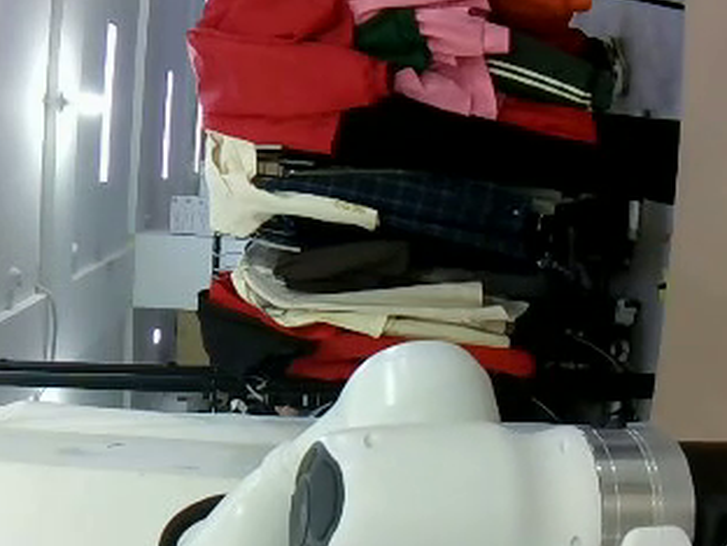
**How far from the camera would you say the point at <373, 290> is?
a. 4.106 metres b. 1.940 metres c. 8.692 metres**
b. 1.940 metres

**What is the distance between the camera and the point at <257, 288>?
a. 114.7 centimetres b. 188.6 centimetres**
b. 188.6 centimetres

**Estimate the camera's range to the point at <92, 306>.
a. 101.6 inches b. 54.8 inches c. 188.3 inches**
c. 188.3 inches

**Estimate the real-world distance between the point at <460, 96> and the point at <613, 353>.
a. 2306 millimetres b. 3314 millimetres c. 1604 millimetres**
c. 1604 millimetres

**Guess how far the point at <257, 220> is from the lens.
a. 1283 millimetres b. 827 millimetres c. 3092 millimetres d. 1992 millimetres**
d. 1992 millimetres

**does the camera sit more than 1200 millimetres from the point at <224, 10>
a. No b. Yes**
b. Yes

